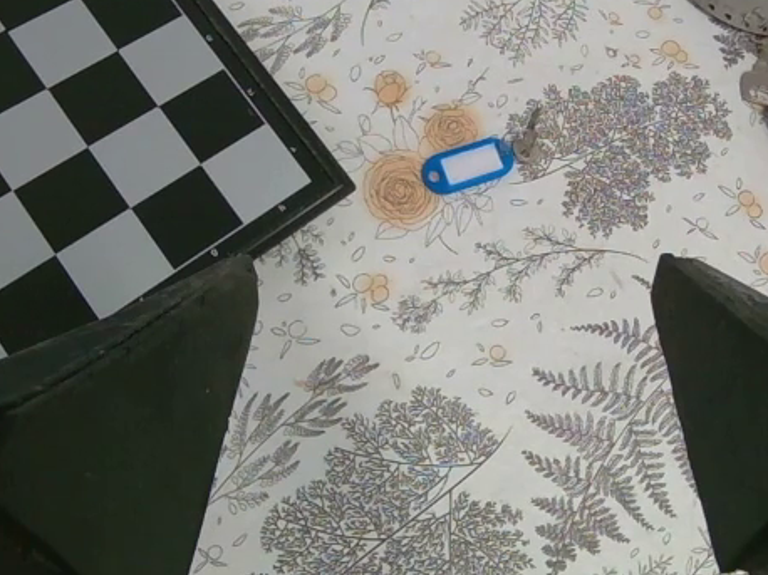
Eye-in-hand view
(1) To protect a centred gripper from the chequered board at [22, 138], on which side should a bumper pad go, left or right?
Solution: left
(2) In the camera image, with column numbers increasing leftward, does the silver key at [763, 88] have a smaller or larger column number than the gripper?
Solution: smaller
